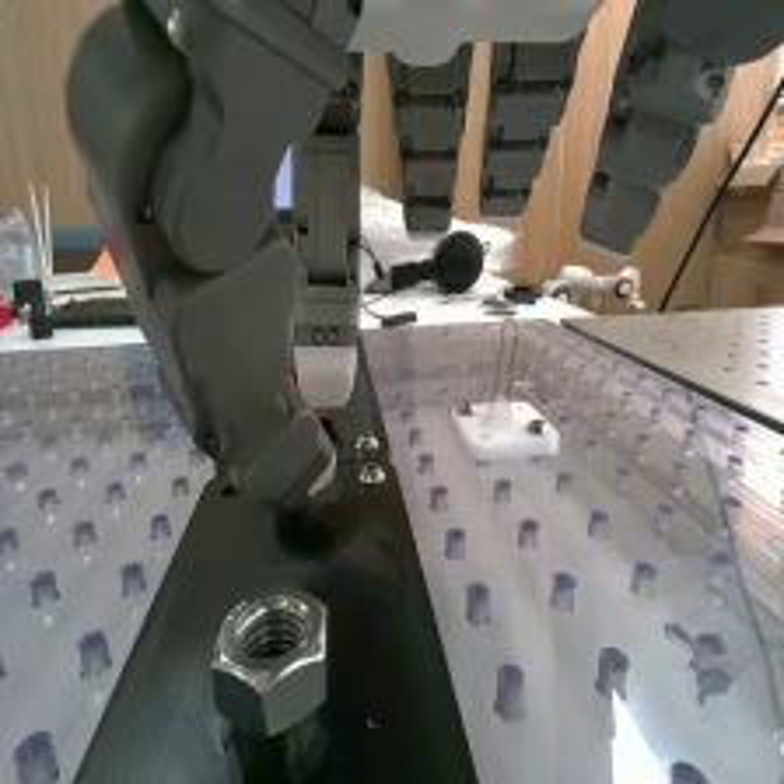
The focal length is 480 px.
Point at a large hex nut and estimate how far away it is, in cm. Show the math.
Position in the image: (264, 677)
Endpoints: (211, 665), (323, 665)
Span in pixels = 323 - 211 = 112 px
True span: about 1.8 cm
Distance = focal length * true span / span in pixels = 480 * 1.8 / 112 = 7.7 cm
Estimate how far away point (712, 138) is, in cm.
268.3
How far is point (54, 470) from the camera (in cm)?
19.9
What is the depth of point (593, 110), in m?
2.51
